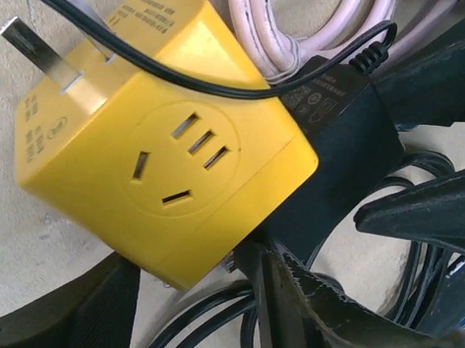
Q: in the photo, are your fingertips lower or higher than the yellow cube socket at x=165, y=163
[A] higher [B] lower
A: [B]
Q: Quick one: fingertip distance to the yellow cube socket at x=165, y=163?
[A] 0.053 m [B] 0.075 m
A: [A]
